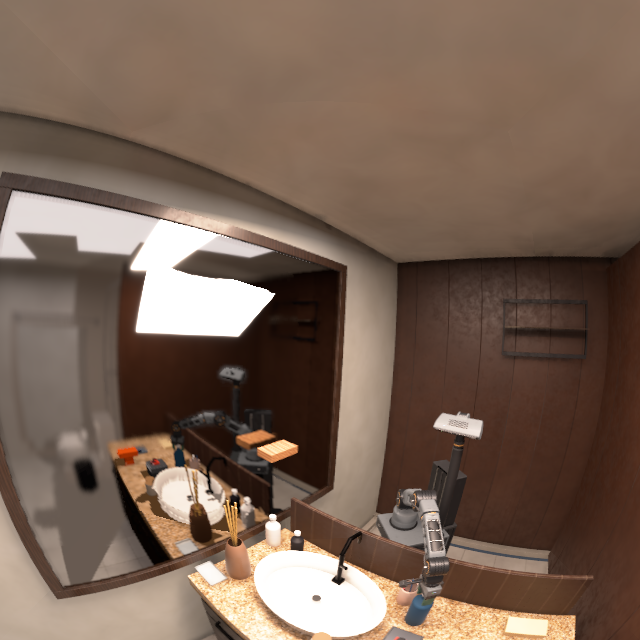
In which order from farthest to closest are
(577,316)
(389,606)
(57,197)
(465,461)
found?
(465,461)
(577,316)
(389,606)
(57,197)

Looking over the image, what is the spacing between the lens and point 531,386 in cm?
171.9

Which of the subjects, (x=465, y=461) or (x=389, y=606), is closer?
(x=389, y=606)

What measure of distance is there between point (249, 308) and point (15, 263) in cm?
93.9

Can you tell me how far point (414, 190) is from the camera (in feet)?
3.739

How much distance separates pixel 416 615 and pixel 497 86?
1715 mm

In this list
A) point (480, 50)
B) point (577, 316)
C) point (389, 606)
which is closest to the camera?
point (480, 50)

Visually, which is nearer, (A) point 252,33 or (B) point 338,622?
(A) point 252,33

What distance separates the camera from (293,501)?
123.7cm

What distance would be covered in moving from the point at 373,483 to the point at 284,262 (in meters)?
2.234

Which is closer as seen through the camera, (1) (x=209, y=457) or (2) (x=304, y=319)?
(1) (x=209, y=457)

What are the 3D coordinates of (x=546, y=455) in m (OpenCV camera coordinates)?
(1.846, 1.104, 1.545)

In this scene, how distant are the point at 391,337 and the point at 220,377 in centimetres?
174.2

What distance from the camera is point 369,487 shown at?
2.284 meters

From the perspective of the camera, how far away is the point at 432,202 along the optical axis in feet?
4.042

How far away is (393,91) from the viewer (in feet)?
1.849

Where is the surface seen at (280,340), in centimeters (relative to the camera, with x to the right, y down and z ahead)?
(-18.9, 9.8, 132.4)

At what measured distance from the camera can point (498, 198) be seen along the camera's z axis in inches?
41.30

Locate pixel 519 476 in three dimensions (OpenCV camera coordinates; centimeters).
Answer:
(168.2, 132.0, 166.0)

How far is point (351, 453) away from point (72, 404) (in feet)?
6.174

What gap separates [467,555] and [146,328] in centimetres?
298.2

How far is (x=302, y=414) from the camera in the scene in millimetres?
1458

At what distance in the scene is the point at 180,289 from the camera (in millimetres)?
919
